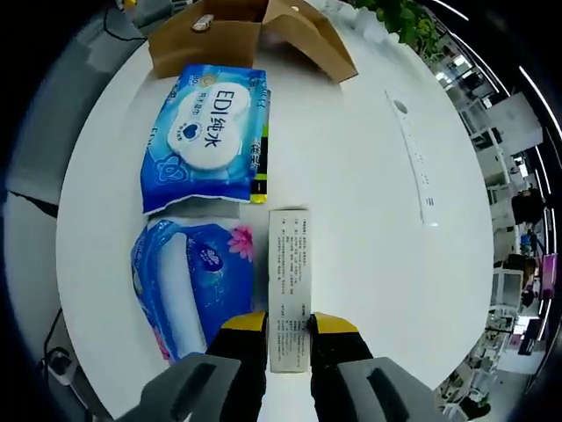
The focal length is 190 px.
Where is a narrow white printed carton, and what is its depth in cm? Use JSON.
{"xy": [289, 294], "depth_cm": 11.5}
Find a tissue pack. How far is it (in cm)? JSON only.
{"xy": [193, 281], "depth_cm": 9.8}
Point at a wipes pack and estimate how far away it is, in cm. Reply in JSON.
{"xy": [206, 136], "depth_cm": 13.9}
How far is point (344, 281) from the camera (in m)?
0.192
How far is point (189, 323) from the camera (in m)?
0.092
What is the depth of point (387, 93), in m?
0.279
